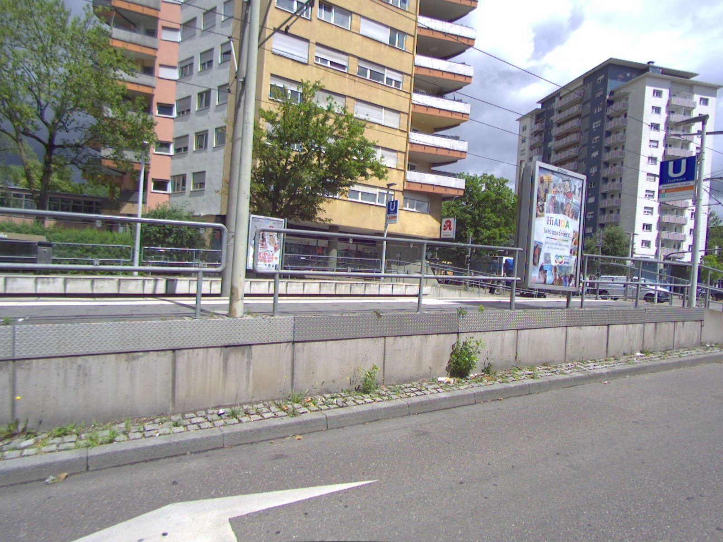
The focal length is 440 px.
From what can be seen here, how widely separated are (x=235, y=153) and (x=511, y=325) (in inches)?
177

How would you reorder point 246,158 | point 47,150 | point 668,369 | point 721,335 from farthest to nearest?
point 47,150, point 721,335, point 668,369, point 246,158

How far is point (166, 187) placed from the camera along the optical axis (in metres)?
33.2

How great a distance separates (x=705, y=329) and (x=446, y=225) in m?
24.6

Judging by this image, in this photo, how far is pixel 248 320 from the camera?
14.4 feet

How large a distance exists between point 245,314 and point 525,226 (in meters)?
4.50

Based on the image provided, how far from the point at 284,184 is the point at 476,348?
62.6 ft

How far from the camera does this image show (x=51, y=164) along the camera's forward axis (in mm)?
25007

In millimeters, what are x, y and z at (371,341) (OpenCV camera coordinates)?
(110, 792, 5222)

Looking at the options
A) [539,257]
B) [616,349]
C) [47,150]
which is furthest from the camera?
[47,150]

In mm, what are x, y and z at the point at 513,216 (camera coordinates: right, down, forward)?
(2288, -796, 6824)

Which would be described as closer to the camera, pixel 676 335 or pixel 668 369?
pixel 668 369

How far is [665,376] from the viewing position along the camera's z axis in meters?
7.03

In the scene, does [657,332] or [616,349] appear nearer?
[616,349]

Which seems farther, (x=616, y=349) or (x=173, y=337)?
(x=616, y=349)

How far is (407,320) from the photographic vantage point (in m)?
5.54

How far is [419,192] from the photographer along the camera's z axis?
3414cm

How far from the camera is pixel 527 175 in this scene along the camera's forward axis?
688cm

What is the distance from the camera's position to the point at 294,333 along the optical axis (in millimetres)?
4676

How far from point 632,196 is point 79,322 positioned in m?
90.0

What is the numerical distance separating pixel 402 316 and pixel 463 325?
1.07 m

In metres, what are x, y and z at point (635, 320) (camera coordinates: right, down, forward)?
(5.12, 0.89, 8.54)

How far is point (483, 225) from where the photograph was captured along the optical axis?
41.9 metres
